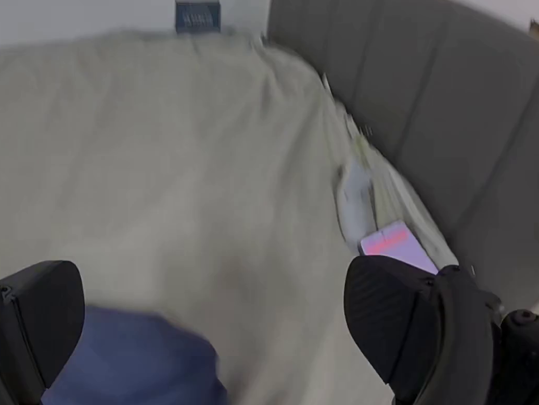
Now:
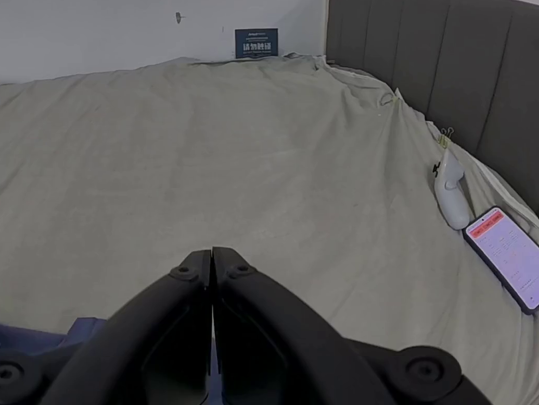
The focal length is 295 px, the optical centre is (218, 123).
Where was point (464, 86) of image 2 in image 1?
[388, 87]
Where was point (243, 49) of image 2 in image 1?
[183, 21]
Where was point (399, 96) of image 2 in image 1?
[325, 86]
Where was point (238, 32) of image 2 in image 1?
[178, 3]
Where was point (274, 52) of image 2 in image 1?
[215, 26]
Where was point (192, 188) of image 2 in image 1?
[90, 177]
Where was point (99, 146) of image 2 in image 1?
[17, 128]
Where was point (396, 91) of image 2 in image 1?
[323, 81]
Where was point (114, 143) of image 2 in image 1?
[31, 125]
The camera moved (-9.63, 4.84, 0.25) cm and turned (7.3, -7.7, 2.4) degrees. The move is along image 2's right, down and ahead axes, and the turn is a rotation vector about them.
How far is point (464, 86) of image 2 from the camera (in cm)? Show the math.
Same point in image 1: (388, 87)
Lens distortion: too large to triangulate
Depth by eye ≈ 41.3 cm
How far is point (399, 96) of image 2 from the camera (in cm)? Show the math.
Same point in image 1: (325, 86)
Lens distortion: too large to triangulate
Depth by eye ≈ 62.0 cm
